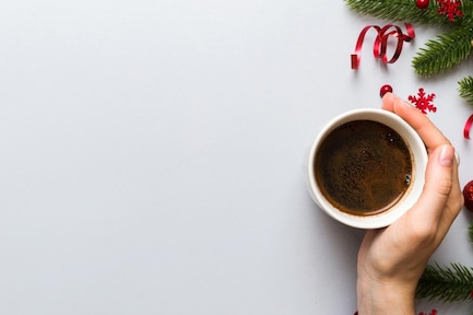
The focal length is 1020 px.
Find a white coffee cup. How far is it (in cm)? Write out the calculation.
Location: (413, 178)
Endpoints: (339, 221), (403, 119)
Span in the image = √((403 − 339)² + (221 − 119)²) = 120 px
Physical span ≈ 9.0 cm
Depth = focal length × physical span / span in the image = 1020 × 9.0 / 120 = 76.5 cm
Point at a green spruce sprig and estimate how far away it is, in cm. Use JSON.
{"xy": [393, 1], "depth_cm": 79.2}
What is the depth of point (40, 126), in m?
0.78
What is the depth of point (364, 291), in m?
0.78
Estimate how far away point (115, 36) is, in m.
0.78
